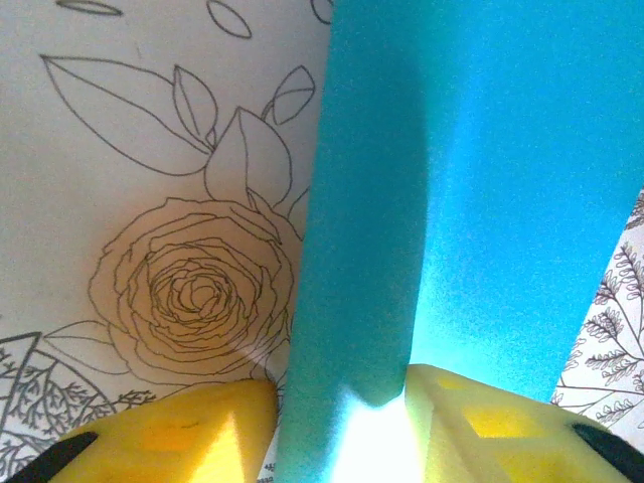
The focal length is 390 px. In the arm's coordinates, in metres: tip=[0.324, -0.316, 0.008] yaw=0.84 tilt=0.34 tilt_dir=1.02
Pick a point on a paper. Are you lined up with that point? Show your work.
Paper: at (159, 120)
Going straight down, the gripper lands at: (333, 385)
Offset right in the image ≈ -0.028 m
Offset up in the image ≈ 0.062 m
Image right, in the arm's axes = (cos(yaw), sin(yaw)) = (cos(0.84), sin(0.84)) = (0.667, 0.745)
Image up, in the arm's axes = (-sin(yaw), cos(yaw)) = (-0.745, 0.667)
Move = offset right × image right + offset up × image up = -0.028 × (0.667, 0.745) + 0.062 × (-0.745, 0.667) = (-0.065, 0.020) m
New position = tip + move = (0.324, -0.316) + (-0.065, 0.020) = (0.259, -0.296) m
Distance to move = √((-0.065)² + 0.020²) = 0.068 m
Lined up (within 0.02 m)? 0.068 ≥ 0.02, so no
